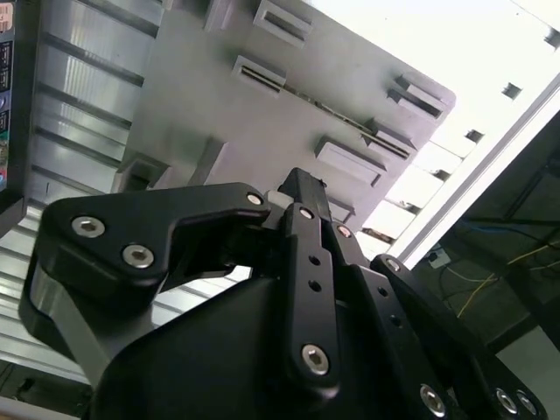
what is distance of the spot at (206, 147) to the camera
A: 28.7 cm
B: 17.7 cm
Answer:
A
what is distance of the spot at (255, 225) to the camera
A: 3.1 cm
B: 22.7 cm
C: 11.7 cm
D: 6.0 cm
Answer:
C
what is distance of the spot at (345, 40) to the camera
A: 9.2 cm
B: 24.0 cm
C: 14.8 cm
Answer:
B
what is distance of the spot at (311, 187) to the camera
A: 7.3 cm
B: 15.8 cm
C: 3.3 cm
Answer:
B
